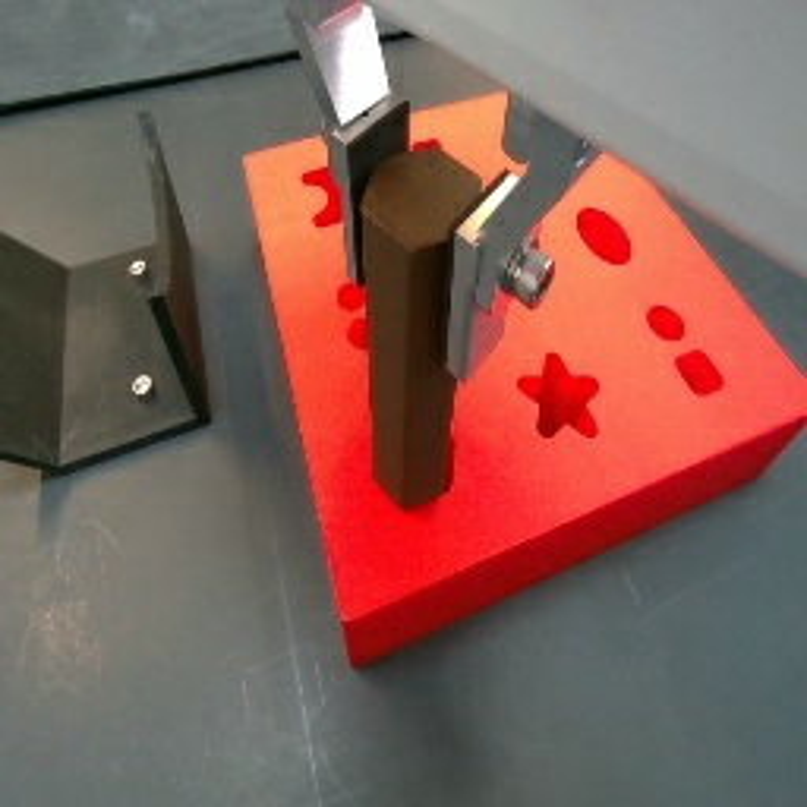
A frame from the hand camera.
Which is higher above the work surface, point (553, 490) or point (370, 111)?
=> point (370, 111)
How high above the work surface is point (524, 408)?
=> 1.9 inches
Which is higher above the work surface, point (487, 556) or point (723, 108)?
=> point (723, 108)
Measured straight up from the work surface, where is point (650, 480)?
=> 1.9 inches
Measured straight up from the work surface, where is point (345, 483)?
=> 1.9 inches
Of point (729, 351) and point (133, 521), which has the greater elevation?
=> point (729, 351)
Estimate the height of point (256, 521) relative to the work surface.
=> 0.0 inches
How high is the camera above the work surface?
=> 8.9 inches
